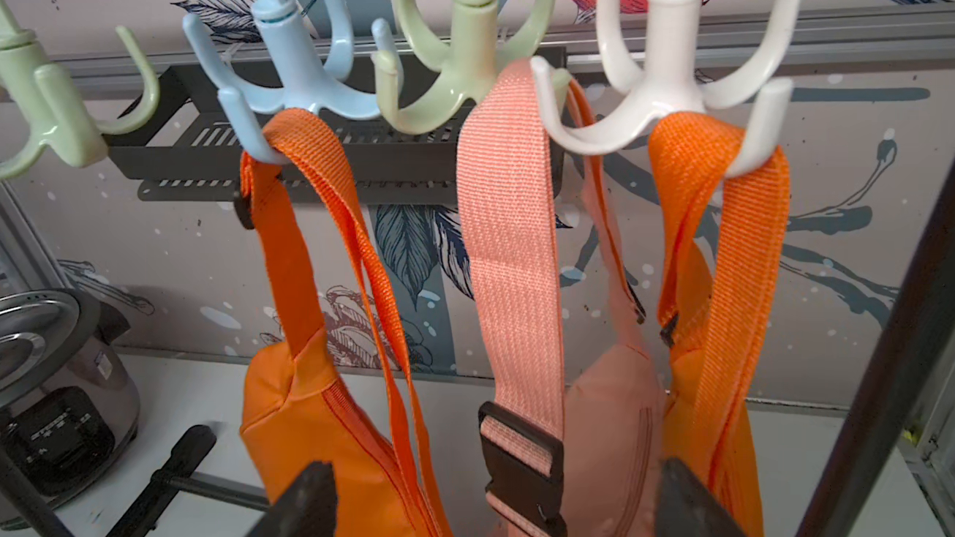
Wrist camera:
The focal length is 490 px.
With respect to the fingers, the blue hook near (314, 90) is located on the left.
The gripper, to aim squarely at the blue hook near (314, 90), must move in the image up.
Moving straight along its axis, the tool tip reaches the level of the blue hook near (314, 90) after 5 inches.
